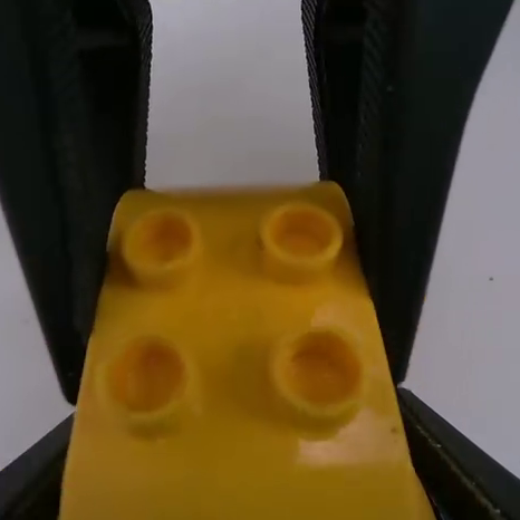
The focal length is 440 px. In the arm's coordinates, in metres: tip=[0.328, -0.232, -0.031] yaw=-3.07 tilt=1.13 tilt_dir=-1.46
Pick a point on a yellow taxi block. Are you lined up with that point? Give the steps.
Yellow taxi block: pixel (231, 324)
Spot straight below the gripper: (248, 418)
Offset right in the image ≈ 0.003 m
Offset up in the image ≈ -0.006 m (as if seen from straight overhead; perspective puts the point's pixel above the landing spot)
Image right, in the arm's axes = (cos(yaw), sin(yaw)) = (cos(-3.07), sin(-3.07)) = (-0.997, -0.072)
Image up, in the arm's axes = (-sin(yaw), cos(yaw)) = (0.072, -0.997)
Move = offset right · image right + offset up · image up = 0.003 · (-0.997, -0.072) + (-0.006) · (0.072, -0.997) = (-0.003, 0.006) m
Goal = tip + move = (0.328, -0.232) + (-0.003, 0.006) = (0.325, -0.226) m
Distance to move = √((-0.003)² + 0.006²) = 0.007 m
Lined up (within 0.02 m)? 0.007 < 0.02, so yes
